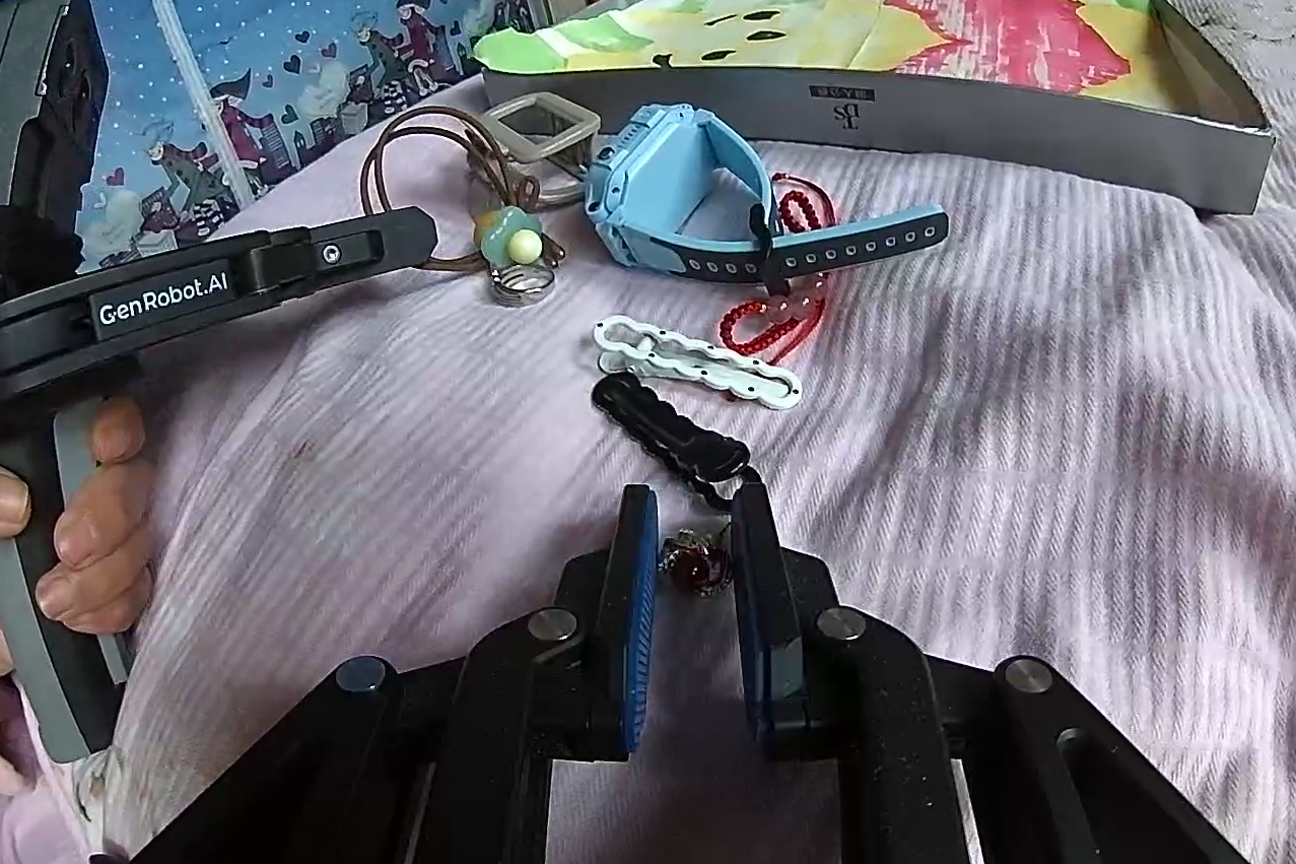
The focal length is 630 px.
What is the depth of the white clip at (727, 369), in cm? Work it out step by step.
Actual span ≈ 5.8 cm
Edge pixels: (592, 339), (802, 386)
Apparent span = √((802 - 592)² + (386 - 339)²) = 215 px
Depth = focal length × actual span / apparent span = 630 × 5.8 / 215 = 17.0 cm
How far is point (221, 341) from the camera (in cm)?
19.2
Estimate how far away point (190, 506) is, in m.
0.14
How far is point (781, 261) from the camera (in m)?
0.17
